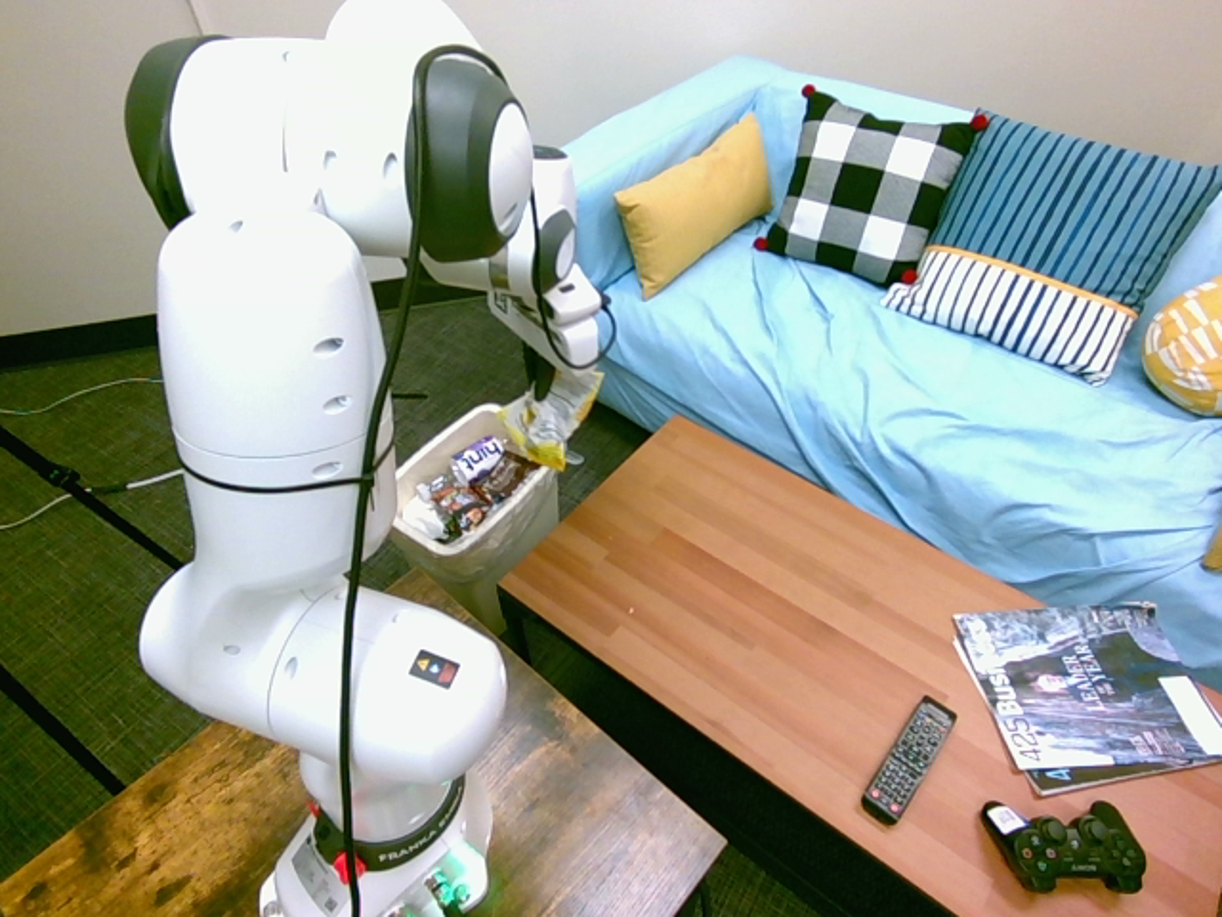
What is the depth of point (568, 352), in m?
0.903
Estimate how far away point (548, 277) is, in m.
0.784
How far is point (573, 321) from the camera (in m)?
0.895
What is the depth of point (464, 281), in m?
0.799
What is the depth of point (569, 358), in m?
0.907
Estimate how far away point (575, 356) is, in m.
0.906
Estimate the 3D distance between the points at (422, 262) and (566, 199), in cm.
17.5
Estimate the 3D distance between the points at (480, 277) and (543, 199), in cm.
10.6
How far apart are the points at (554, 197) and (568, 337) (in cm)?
16.3
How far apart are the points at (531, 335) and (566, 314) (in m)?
0.107
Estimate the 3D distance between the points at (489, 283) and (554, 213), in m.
0.102
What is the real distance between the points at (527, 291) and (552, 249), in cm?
5.4
